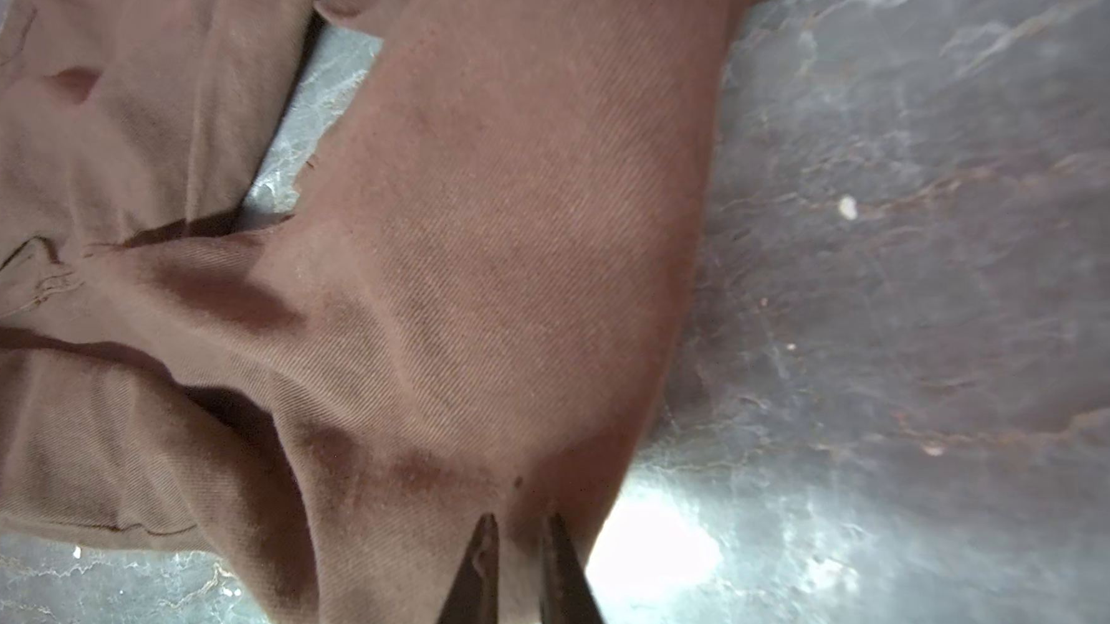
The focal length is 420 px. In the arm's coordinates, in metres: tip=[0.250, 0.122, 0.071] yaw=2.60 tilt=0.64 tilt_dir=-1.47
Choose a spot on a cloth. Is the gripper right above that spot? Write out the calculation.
Cloth: at (280, 397)
Spot straight below the gripper: (526, 523)
Error right in the picture ≈ -0.100 m
Error up in the picture ≈ 0.021 m
Picture right, in the arm's axes = (cos(yaw), sin(yaw)) = (cos(2.60), sin(2.60)) = (-0.857, 0.516)
Picture up, in the arm's axes = (-sin(yaw), cos(yaw)) = (-0.516, -0.857)
Move = error right × picture right + error up × picture up = -0.100 × (-0.857, 0.516) + 0.021 × (-0.516, -0.857) = (0.075, -0.070) m
Target = tip + move = (0.250, 0.122) + (0.075, -0.070) = (0.325, 0.052) m
Length of the move = √(0.075² + (-0.070)²) = 0.103 m
Lined up (within 0.02 m)? 0.103 ≥ 0.02, so no
